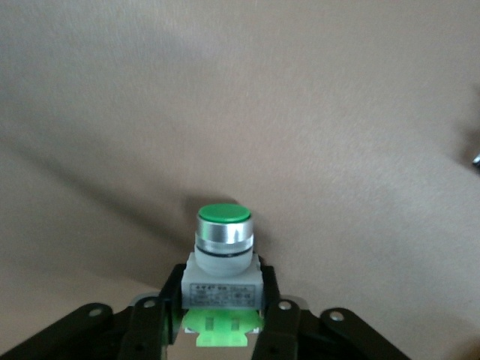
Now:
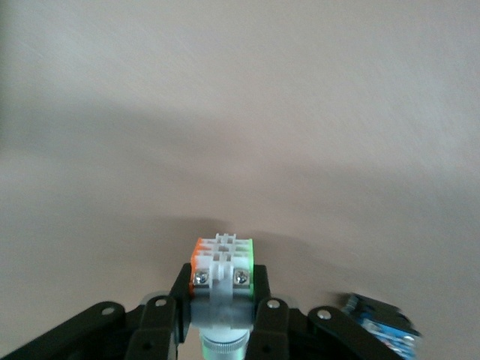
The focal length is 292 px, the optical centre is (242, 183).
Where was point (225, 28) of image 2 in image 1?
[177, 97]
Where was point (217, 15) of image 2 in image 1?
[173, 78]
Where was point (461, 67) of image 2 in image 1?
[401, 230]
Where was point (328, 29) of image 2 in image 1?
[291, 144]
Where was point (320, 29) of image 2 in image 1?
[283, 141]
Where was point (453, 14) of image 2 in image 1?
[410, 178]
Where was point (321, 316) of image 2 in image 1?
on the gripper
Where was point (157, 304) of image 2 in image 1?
on the gripper
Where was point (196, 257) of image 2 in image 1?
moved
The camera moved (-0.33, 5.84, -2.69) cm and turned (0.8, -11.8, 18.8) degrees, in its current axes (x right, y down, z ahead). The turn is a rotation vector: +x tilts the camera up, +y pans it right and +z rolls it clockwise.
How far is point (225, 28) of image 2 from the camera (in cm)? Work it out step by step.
Match in image 1: (177, 97)
Lens distortion: small
With the camera's turn undone = (177, 97) rotated by (-0.8, 11.8, -18.8) degrees = (215, 119)
Shift in y = 119 - 28 = 91 px
Pixels from centre = 119 - 183 = -64 px
Depth = (focal length × move down - pixels from centre × move ahead) / shift = (292 × 5.84 - (-64) × (-2.69)) / 91 = (1705.28 - 172.16) / 91 = 1533.12 / 91 = 16.8 cm
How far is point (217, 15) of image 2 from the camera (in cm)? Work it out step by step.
Match in image 1: (173, 78)
Lens distortion: small
With the camera's turn undone = (173, 78) rotated by (-0.8, 11.8, -18.8) degrees = (206, 103)
Shift in y = 103 - 15 = 88 px
Pixels from centre = 103 - 183 = -80 px
Depth = (focal length × move down - pixels from centre × move ahead) / shift = (292 × 5.84 - (-80) × (-2.69)) / 88 = (1705.28 - 215.2) / 88 = 1490.08 / 88 = 16.9 cm
